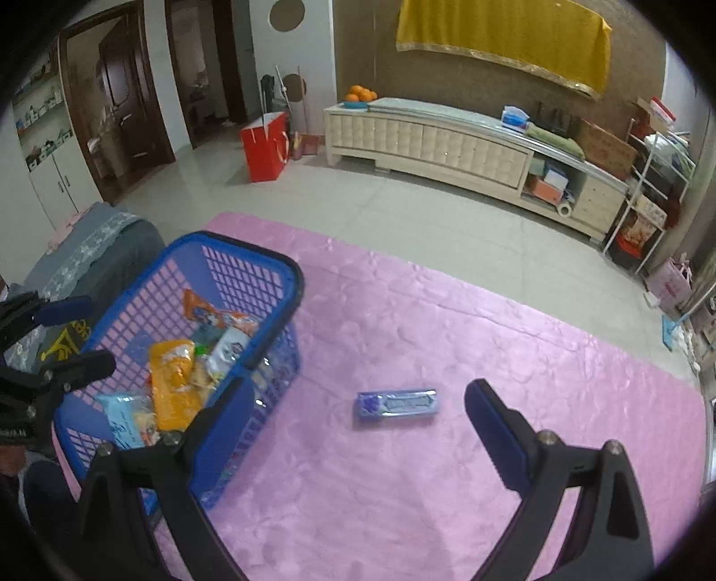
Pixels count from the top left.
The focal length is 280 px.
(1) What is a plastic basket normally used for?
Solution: Holding and carrying items
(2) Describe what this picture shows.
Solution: Black and blue gripper fingers reach over a pink-covered surface holding a blue basket of packaged items and a small purple packet, with a living room and a long cream cabinet behind.
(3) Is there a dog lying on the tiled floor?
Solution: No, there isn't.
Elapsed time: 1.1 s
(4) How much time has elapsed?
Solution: 1.1 s
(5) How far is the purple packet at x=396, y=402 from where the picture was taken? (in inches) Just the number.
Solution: 9.7
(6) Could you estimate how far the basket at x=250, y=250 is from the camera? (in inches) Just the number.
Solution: 8.7
